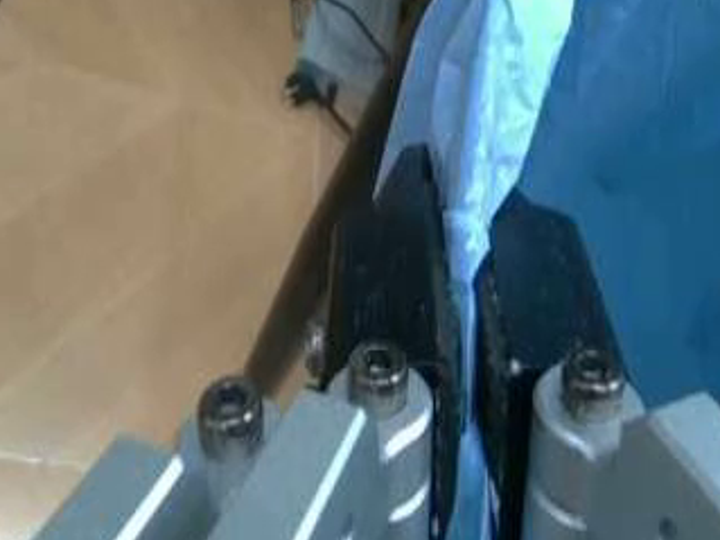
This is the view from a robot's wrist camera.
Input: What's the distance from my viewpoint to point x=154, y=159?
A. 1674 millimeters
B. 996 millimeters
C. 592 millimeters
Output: B
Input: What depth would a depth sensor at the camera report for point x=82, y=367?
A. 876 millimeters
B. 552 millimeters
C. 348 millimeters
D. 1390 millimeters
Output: A
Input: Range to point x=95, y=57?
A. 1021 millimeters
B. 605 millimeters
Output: A
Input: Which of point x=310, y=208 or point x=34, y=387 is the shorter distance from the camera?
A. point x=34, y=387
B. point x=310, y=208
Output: A
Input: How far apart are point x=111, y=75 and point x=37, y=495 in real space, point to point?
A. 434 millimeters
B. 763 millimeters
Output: A
